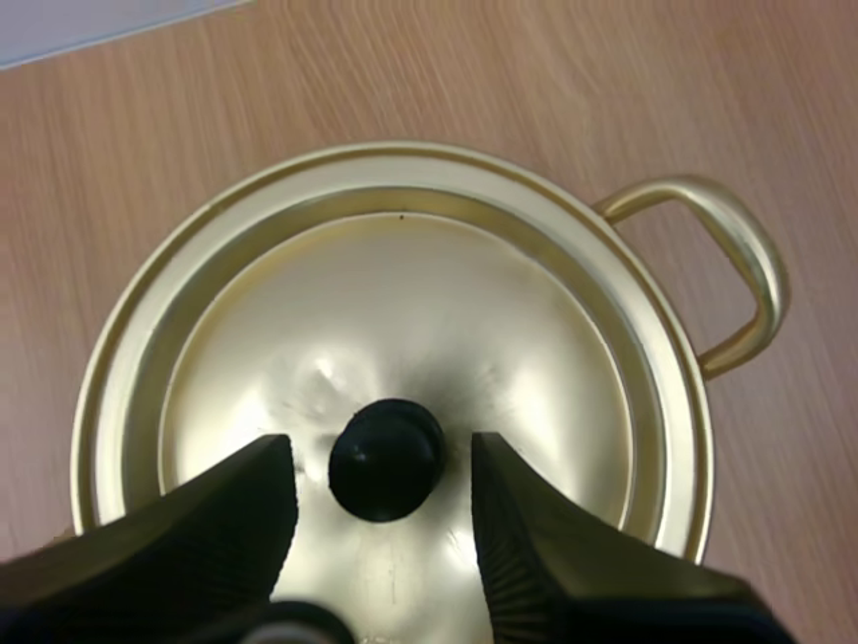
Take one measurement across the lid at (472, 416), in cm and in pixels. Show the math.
Physical size ≈ 16.8 cm
Endpoints: (131, 284), (708, 508)
Size in pixels = √((708 − 131)² + (508 − 284)²) = 619 px
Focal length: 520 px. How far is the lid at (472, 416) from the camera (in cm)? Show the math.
Distance = focal length × physical size / size in pixels = 520 × 16.8 / 619 = 14.1 cm
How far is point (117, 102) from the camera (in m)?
0.225
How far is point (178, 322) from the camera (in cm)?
15.0
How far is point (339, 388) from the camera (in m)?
0.149
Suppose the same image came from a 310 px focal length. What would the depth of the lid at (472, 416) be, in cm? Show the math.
Distance = focal length × physical size / size in pixels = 310 × 16.8 / 619 = 8.4 cm
